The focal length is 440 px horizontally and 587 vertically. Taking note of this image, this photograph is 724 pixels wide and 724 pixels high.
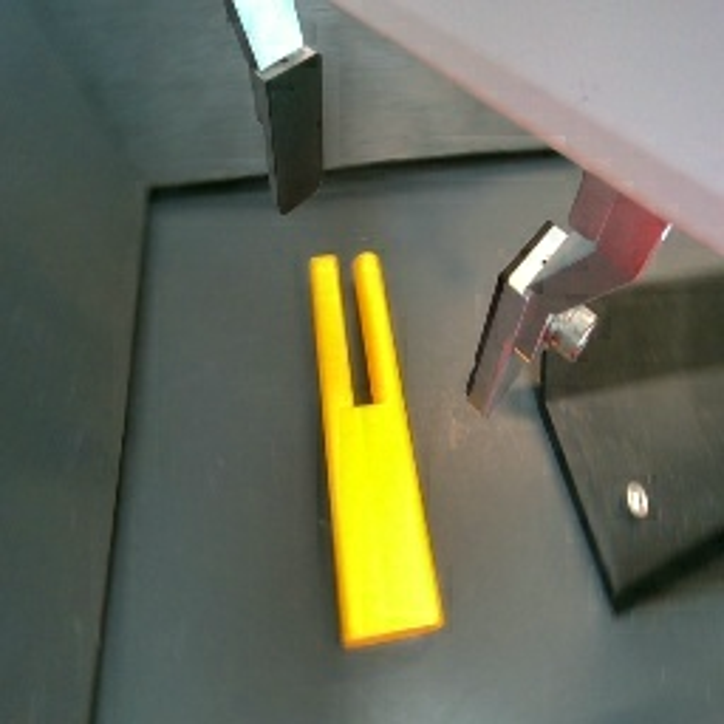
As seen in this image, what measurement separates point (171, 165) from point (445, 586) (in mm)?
240

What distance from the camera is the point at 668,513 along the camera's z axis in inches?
7.87

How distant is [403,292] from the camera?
0.259 metres

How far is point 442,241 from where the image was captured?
279mm

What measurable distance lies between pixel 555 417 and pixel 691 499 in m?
0.064

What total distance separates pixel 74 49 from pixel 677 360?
0.363 metres

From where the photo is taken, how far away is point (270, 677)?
0.170 m

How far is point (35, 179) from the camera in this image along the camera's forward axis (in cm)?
21.2

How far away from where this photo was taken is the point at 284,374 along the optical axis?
230 mm

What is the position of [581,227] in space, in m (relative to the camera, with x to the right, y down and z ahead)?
(0.049, -0.022, 0.094)

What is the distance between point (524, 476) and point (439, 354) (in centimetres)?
6.4

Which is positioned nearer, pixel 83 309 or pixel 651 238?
pixel 651 238

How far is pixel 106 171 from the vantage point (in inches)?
9.93

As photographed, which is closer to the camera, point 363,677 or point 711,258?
point 363,677

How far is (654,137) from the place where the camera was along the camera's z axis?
0.192 feet

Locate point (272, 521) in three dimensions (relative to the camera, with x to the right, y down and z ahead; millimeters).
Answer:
(-36, 52, 197)

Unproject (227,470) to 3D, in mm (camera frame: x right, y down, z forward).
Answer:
(-59, 37, 206)

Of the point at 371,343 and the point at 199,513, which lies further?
the point at 371,343

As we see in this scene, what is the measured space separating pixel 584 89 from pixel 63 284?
220 millimetres

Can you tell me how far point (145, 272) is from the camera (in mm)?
256

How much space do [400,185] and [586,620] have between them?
0.219 metres

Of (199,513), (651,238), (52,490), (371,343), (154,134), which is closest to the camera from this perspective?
(651,238)

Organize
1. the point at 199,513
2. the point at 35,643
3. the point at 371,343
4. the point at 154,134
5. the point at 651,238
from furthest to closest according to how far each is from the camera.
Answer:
the point at 154,134 > the point at 371,343 > the point at 199,513 > the point at 35,643 > the point at 651,238
